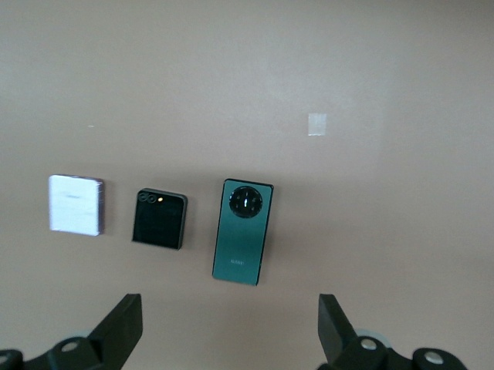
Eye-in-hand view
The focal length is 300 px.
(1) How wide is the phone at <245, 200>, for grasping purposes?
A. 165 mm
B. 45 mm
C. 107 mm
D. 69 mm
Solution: D.
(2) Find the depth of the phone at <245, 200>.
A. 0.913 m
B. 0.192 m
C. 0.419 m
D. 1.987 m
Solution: C.
